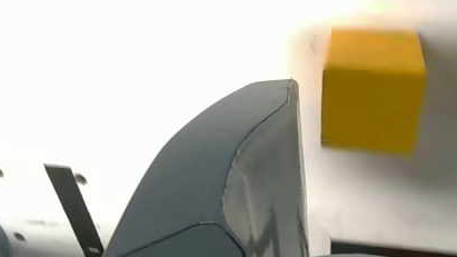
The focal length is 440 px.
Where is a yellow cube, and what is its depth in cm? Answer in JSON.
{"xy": [374, 72], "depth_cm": 16.9}
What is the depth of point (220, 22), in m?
0.211
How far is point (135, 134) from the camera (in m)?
0.258
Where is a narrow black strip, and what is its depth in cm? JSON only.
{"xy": [62, 178], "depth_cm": 29.1}
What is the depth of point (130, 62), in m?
0.232
